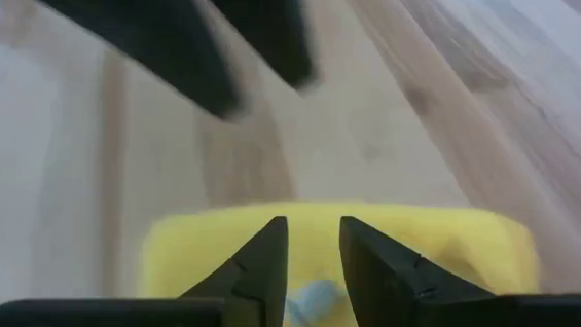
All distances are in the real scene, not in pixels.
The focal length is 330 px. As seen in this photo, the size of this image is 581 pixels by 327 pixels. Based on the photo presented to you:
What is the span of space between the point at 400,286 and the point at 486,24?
10.66 inches

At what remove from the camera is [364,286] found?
0.08 metres

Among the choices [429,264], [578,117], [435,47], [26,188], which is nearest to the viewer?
[429,264]

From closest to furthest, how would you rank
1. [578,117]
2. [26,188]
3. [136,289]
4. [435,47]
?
[136,289] < [26,188] < [578,117] < [435,47]

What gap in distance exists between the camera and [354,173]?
7.15 inches

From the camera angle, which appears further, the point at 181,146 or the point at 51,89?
the point at 51,89

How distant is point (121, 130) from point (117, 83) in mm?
41

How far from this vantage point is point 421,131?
20.0 centimetres

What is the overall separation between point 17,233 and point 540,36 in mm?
358

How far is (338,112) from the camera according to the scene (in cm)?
20.6

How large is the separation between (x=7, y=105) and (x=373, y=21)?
0.848 ft

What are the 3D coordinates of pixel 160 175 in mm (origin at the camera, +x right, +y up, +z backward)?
(-70, -6, -178)

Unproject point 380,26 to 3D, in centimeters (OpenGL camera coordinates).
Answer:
(6.9, 10.4, -25.7)

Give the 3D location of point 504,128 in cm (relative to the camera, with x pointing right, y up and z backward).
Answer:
(12.8, 2.1, -20.3)

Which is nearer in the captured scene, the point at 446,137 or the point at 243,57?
the point at 446,137

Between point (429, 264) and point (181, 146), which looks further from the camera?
point (181, 146)

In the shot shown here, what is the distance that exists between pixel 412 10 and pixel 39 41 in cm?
28.4

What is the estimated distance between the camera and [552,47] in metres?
0.25

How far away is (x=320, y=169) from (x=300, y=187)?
0.02 m

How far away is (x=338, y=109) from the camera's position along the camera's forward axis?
20.8 cm

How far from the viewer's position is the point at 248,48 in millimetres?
238

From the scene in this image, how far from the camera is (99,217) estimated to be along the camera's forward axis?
0.535 ft

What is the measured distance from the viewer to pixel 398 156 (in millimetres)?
189
